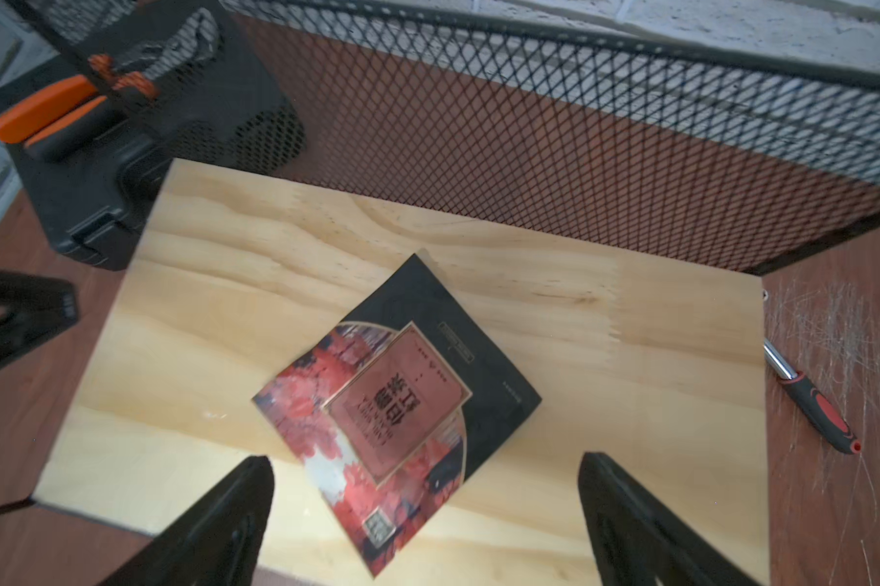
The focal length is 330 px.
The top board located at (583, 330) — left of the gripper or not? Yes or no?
No.
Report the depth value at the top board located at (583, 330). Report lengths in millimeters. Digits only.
143
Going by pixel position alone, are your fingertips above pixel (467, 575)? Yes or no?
Yes.
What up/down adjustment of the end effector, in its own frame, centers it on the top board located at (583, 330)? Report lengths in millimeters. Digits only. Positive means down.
-9
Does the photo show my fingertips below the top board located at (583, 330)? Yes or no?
Yes.
